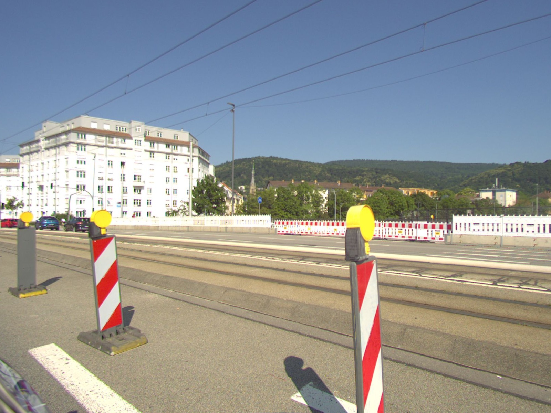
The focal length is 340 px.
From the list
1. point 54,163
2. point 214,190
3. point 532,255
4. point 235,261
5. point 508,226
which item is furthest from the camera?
point 54,163

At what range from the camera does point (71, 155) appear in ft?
244

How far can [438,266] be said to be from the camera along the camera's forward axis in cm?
805

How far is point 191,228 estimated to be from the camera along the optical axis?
109 ft

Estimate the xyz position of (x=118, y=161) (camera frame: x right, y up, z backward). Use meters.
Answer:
(-35.99, 10.07, -79.87)

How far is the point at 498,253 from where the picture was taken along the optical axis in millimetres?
13053

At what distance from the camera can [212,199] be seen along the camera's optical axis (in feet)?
232

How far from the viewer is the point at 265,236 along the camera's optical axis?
2439cm

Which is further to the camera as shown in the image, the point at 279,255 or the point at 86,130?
the point at 86,130

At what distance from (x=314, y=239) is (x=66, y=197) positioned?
7202 cm

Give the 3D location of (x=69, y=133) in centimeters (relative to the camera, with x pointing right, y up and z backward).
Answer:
(-4411, 1518, -7472)

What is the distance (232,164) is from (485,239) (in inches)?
935

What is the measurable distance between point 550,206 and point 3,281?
26855mm

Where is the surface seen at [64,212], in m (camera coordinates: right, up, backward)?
(-45.97, -1.39, -75.87)

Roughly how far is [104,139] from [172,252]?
7727cm

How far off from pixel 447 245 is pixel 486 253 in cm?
442

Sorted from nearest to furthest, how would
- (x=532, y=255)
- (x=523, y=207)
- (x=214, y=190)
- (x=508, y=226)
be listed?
(x=532, y=255)
(x=508, y=226)
(x=523, y=207)
(x=214, y=190)

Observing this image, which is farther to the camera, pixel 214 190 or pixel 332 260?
pixel 214 190

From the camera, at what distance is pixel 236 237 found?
955 inches

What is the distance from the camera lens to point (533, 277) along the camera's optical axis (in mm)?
6532

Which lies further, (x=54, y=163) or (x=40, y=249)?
(x=54, y=163)

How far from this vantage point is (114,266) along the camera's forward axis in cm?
845

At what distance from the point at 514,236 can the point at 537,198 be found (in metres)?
3.81
